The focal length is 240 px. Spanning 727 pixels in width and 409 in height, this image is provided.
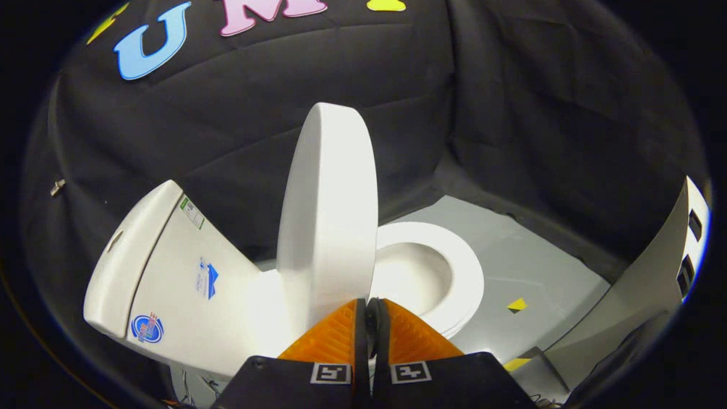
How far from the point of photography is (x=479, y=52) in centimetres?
71.1

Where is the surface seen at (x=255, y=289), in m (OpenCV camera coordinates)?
(-0.235, 0.210, 0.447)

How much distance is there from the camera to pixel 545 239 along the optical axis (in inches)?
34.10

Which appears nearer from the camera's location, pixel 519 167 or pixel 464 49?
pixel 464 49

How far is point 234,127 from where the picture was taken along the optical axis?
2.156 ft

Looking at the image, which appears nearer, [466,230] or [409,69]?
[409,69]

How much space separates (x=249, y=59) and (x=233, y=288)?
0.73 m

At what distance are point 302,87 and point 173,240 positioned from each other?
650 mm

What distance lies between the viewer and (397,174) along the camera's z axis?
1.08 m

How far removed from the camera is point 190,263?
0.30m

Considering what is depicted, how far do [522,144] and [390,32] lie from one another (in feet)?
2.50

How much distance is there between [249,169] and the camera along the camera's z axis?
2.523ft

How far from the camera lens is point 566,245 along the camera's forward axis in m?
0.80

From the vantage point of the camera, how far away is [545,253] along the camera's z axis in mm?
789

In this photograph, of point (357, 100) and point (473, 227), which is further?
point (473, 227)

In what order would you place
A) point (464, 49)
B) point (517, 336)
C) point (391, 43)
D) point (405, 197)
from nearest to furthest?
point (517, 336), point (391, 43), point (464, 49), point (405, 197)

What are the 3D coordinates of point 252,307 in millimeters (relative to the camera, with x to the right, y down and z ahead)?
(-221, 233, 393)

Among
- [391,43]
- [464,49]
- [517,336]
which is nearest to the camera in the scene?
[517,336]

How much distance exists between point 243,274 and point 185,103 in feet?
2.07

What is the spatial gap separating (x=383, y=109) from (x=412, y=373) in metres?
0.93

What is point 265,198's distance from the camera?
2.844ft

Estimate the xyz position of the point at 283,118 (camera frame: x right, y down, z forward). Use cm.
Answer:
(-27.0, -33.0, 71.5)

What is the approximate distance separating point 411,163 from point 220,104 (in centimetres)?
85.0
